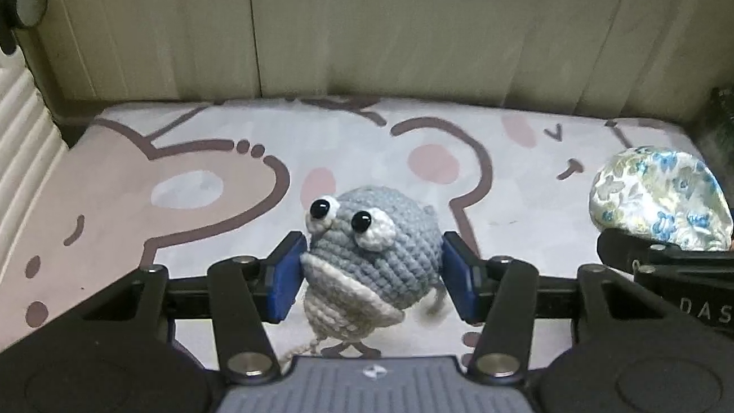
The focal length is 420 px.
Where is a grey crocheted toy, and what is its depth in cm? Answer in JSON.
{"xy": [372, 254], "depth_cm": 12.7}
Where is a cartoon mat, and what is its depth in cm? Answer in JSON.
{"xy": [178, 183], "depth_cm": 33.7}
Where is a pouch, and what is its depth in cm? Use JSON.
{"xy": [657, 198], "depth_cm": 18.4}
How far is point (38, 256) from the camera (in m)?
0.268
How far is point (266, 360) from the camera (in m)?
0.063
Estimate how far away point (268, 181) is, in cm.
34.7
